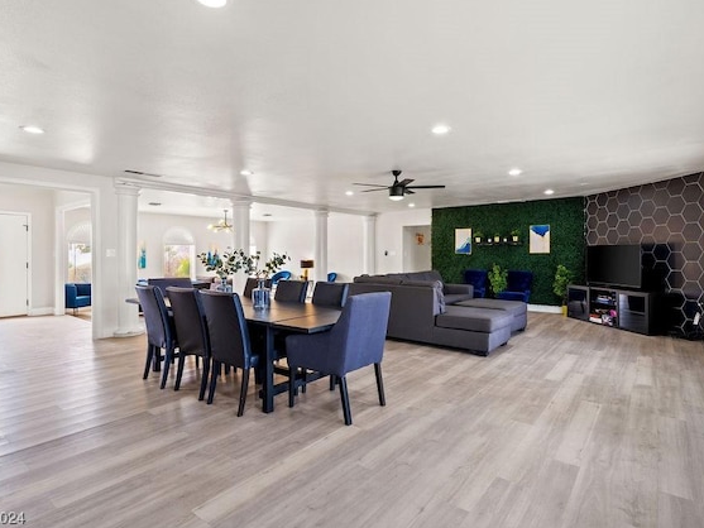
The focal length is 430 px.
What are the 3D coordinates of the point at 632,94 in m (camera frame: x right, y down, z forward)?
(1.96, -1.18, 2.99)

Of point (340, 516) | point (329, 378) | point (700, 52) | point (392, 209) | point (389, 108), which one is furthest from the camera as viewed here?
point (392, 209)

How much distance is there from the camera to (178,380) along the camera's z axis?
12.5ft

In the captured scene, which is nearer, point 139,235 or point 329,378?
point 329,378

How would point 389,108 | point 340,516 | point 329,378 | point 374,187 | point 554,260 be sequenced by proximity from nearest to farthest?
1. point 340,516
2. point 389,108
3. point 329,378
4. point 374,187
5. point 554,260

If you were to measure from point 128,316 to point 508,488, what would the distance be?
19.3ft

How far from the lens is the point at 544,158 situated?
4.99 meters

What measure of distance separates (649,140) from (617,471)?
10.8ft

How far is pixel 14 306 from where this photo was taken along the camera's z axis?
8.45m

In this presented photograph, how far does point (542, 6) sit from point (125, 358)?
5.18m

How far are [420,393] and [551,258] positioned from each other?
6.24 m

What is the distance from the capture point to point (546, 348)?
17.9 feet

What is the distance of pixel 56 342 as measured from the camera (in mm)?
5952

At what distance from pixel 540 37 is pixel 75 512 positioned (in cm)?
328

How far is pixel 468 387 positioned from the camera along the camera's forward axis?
3.89 meters

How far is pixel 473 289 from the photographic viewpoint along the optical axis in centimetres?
850

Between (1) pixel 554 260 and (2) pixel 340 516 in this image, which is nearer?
(2) pixel 340 516

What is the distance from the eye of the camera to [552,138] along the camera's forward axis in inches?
162

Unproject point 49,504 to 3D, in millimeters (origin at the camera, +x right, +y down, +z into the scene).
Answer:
(-1457, 1162, 2110)

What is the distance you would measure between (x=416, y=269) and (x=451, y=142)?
7.96 metres

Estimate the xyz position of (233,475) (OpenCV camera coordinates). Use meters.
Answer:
(-0.65, 1.15, 2.37)

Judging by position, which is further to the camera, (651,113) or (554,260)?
(554,260)

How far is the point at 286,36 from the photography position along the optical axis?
224 cm
